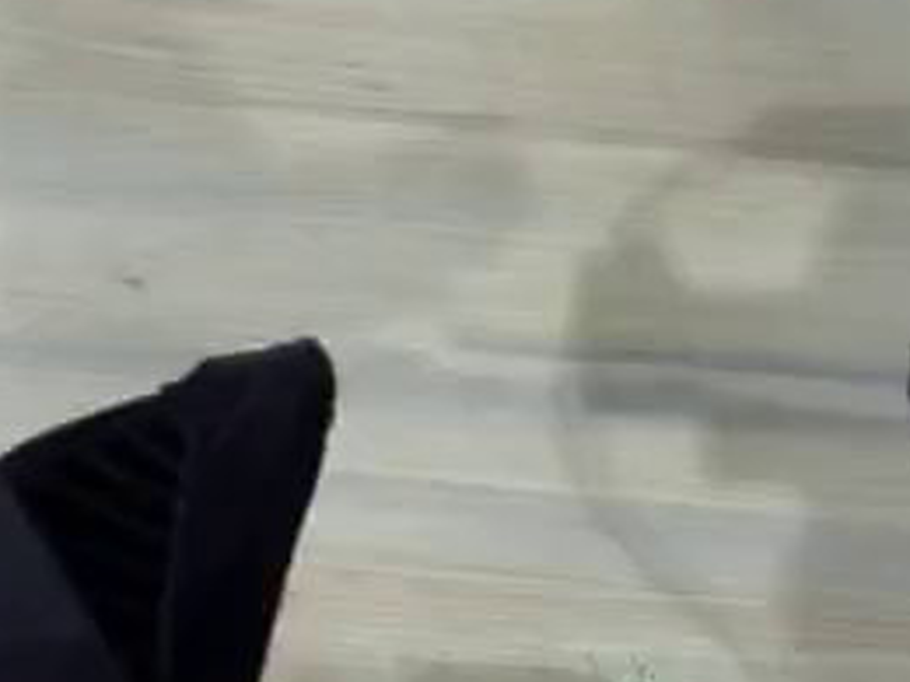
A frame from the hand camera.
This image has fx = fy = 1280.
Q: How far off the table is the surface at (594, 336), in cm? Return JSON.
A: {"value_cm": 0.0}
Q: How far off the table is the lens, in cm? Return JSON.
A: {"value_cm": 52.2}
